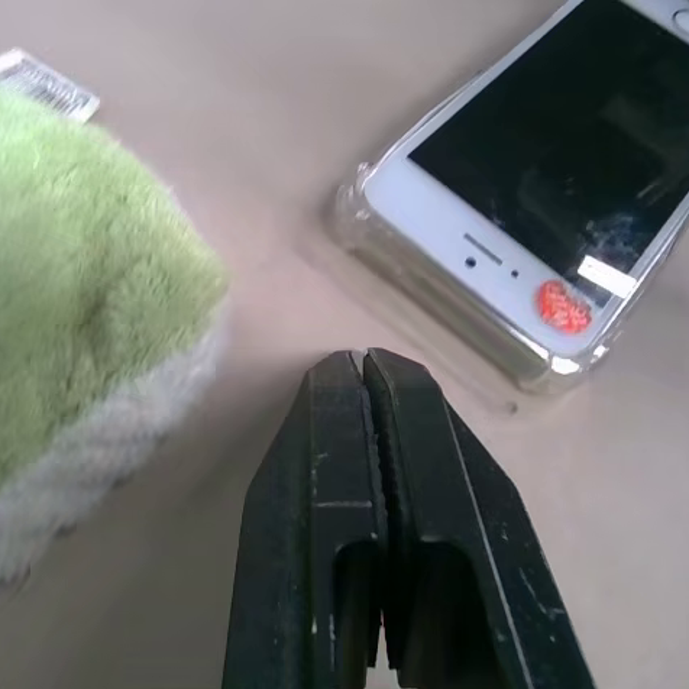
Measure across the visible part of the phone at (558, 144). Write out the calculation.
True size ≈ 5.7 cm
Edge pixels: (479, 77), (673, 242)
Size in the image = √((673 − 479)² + (242 − 77)²) = 255 px
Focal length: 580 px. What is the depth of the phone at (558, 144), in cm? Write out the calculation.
Distance = focal length × true size ÷ size in the image = 580 × 5.7 ÷ 255 = 13.0 cm
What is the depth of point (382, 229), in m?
0.113
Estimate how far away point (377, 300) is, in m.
0.112
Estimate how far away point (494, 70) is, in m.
0.135
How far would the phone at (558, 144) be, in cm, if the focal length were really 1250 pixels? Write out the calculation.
Distance = focal length × true size ÷ size in the image = 1250 × 5.7 ÷ 255 = 27.9 cm
